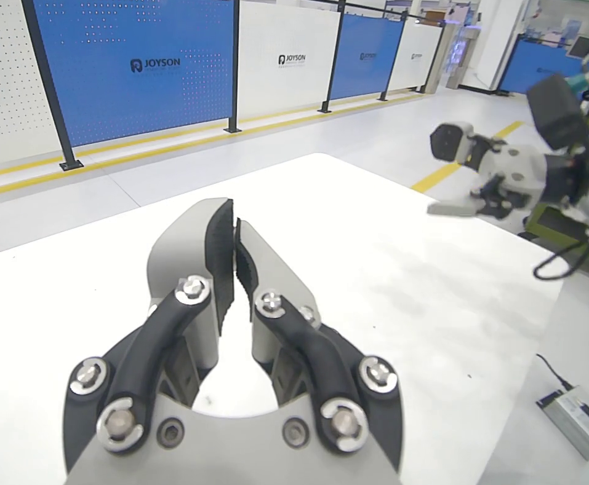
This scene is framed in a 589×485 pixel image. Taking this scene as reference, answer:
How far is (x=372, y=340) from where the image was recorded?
388 millimetres

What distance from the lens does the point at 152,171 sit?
1846 mm

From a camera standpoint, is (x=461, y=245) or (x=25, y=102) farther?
(x=25, y=102)

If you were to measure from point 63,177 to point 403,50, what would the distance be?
4.561m

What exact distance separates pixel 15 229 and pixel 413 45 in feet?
17.046

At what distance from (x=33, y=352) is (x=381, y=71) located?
4821 millimetres

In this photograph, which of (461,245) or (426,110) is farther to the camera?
(426,110)

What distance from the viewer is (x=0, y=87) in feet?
4.297

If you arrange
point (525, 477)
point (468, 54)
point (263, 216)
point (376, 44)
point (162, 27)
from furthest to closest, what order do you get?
1. point (468, 54)
2. point (376, 44)
3. point (162, 27)
4. point (525, 477)
5. point (263, 216)

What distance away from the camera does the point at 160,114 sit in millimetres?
2117

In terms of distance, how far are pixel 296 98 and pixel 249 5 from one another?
1110 mm

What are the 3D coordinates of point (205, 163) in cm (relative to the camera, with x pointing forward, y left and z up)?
(205.1, 64.1, 57.9)

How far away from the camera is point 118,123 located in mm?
1910

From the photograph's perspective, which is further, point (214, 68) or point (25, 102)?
point (214, 68)

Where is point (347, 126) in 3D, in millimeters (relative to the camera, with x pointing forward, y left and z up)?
(3127, -553, 1210)

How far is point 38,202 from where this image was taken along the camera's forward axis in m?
1.410

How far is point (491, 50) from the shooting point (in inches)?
190.13

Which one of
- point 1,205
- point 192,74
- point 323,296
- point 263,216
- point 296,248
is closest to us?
point 323,296

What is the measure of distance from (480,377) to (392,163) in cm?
240.4

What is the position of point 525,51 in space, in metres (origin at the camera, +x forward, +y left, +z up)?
(4.864, -3.714, 3.042)

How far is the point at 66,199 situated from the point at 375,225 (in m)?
1.714

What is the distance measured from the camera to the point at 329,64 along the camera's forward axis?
3320 mm

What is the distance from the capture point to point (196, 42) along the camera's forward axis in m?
2.049
